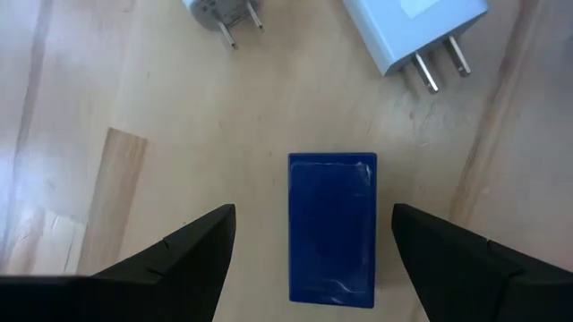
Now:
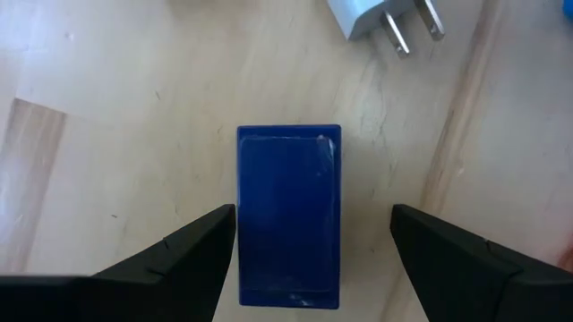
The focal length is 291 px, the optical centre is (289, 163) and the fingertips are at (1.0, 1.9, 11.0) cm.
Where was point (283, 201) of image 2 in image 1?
[325, 216]
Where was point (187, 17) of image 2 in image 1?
[243, 59]
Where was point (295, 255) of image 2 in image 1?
[334, 261]
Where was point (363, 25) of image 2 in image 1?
[397, 66]
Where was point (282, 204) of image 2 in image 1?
[324, 218]
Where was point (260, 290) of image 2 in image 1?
[305, 288]
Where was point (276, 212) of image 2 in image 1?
[319, 225]
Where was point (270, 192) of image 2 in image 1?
[315, 209]
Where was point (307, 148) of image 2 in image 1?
[347, 173]
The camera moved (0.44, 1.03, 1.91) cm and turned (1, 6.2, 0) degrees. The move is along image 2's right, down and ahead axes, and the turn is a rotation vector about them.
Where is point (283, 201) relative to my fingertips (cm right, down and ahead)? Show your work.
In image 1: (325, 216)
Lens distortion: small
Corrected for the turn = (325, 216) rotated by (-1, -6.2, 0) degrees = (293, 221)
Shift in y = 221 - 201 = 20 px
Pixels from centre = 221 - 163 = 58 px
Depth = (focal length * move down - pixels from centre * move ahead) / shift = (291 * 1.03 - 58 * 1.91) / 20 = (299.73 - 110.78) / 20 = 188.95 / 20 = 9.4 cm
Right of the camera = (x - centre x) * depth / focal length = (283 - 289) * 9.4 / 291 = -0.2 cm
Down from the camera = (y - centre y) * depth / focal length = (201 - 163) * 9.4 / 291 = 1.2 cm
From the fingertips = (right, down, depth) - fingertips = (-0.2, 1.2, 9.4) - (1.0, 1.9, 11.0) = (-1.2, -0.7, -1.6) cm
Is that point where the fingertips would close? maybe
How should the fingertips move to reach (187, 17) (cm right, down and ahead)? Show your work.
In image 1: (243, 59)
Lens distortion: small
Corrected for the turn = (243, 59) rotated by (-1, -6.2, 0) degrees = (210, 62)
Shift in y = 62 - 17 = 45 px
Pixels from centre = 62 - 163 = -101 px
Depth = (focal length * move down - pixels from centre * move ahead) / shift = (291 * 1.03 - (-101) * 1.91) / 45 = (299.73 - (-192.91)) / 45 = 492.64 / 45 = 10.9 cm
Right of the camera = (x - centre x) * depth / focal length = (187 - 289) * 10.9 / 291 = -3.8 cm
Down from the camera = (y - centre y) * depth / focal length = (17 - 163) * 10.9 / 291 = -5.5 cm
From the fingertips = (right, down, depth) - fingertips = (-3.8, -5.5, 10.9) - (1.0, 1.9, 11.0) = (-4.8, -7.4, -0.1) cm
Is that point where the fingertips would close? no
